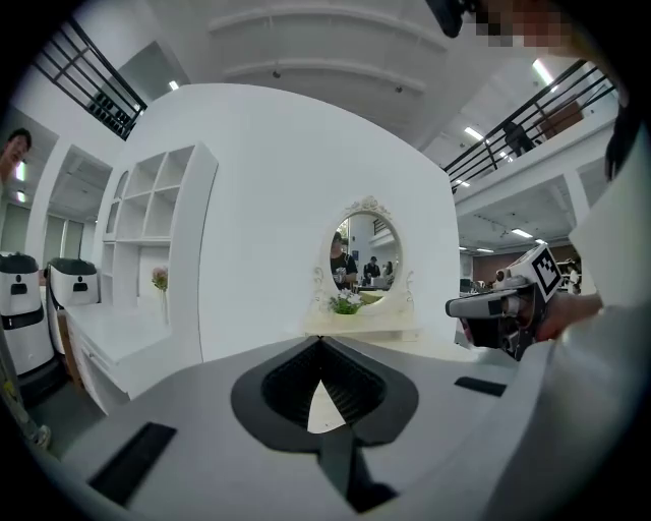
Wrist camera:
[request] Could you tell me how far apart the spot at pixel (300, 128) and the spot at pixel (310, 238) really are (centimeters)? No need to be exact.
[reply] Approx. 90 centimeters.
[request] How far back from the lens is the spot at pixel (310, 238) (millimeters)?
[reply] Approx. 918 millimeters.
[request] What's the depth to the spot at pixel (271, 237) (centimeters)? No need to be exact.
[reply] Approx. 90 centimeters.
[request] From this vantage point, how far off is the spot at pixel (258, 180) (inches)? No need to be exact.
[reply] Approx. 36 inches.
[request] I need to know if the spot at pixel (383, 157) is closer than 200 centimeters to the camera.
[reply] Yes.
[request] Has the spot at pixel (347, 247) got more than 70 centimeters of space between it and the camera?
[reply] Yes.
